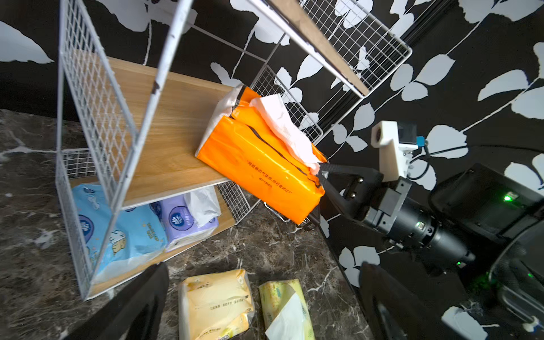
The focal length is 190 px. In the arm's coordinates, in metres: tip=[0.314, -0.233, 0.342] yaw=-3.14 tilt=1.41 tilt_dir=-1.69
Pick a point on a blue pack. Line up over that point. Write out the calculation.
Blue pack: at (136, 238)
Going straight down, the gripper lands: below the picture
Offset right in the picture ≈ -0.063 m
Offset up in the picture ≈ 0.127 m
Picture right, in the arm's axes = (cos(yaw), sin(yaw)) = (cos(-3.14), sin(-3.14)) = (-1.000, -0.002)
Picture up, in the arm's axes = (-sin(yaw), cos(yaw)) = (0.002, -1.000)
Move = offset right × picture right + offset up × picture up = -0.063 × (-1.000, -0.002) + 0.127 × (0.002, -1.000) = (0.063, -0.127) m
Target = tip + move = (0.314, -0.233) + (0.063, -0.127) = (0.377, -0.360) m
Length of the move = √(0.063² + (-0.127)²) = 0.142 m
Already lined up (within 0.02 m)? 0.142 ≥ 0.02, so no
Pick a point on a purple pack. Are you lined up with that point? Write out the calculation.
Purple pack: at (184, 231)
Going straight down, the gripper lands: below the picture
Offset right in the picture ≈ -0.001 m
Offset up in the picture ≈ 0.154 m
Picture right, in the arm's axes = (cos(yaw), sin(yaw)) = (cos(-3.14), sin(-3.14)) = (-1.000, -0.002)
Picture up, in the arm's axes = (-sin(yaw), cos(yaw)) = (0.002, -1.000)
Move = offset right × picture right + offset up × picture up = -0.001 × (-1.000, -0.002) + 0.154 × (0.002, -1.000) = (0.001, -0.154) m
Target = tip + move = (0.314, -0.233) + (0.001, -0.154) = (0.315, -0.387) m
Length of the move = √(0.001² + (-0.154)²) = 0.154 m
Lined up (within 0.02 m)? 0.154 ≥ 0.02, so no
